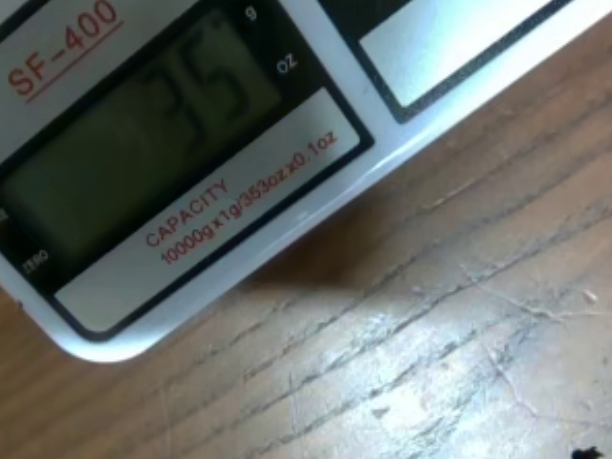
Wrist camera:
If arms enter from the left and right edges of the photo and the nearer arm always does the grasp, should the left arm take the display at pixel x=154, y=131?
Yes.
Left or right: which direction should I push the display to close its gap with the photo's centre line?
Right.
